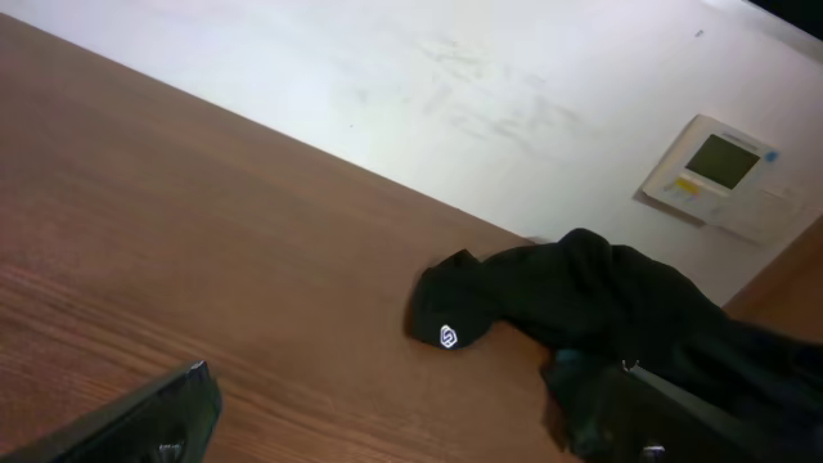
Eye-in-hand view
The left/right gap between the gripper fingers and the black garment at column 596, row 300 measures 20 cm to the right.
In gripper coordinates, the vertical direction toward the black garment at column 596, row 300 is down.
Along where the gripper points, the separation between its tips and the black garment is 30 cm.
